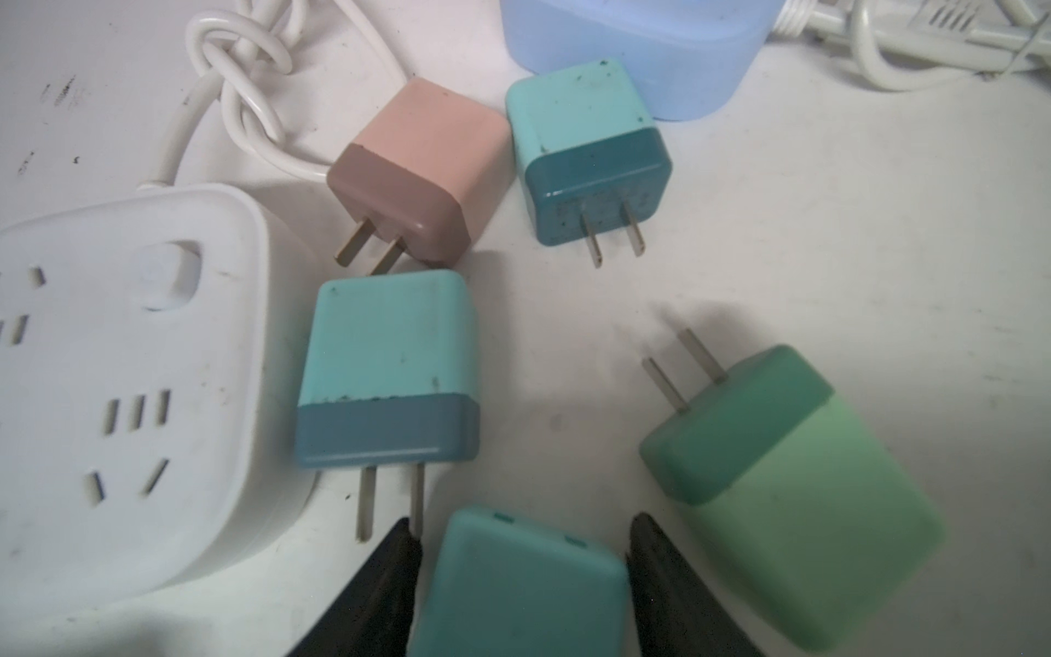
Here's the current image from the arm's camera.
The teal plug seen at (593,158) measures 4.1cm across.
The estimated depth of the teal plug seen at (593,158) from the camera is 10.5cm.
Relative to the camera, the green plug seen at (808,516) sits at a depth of 7.5cm.
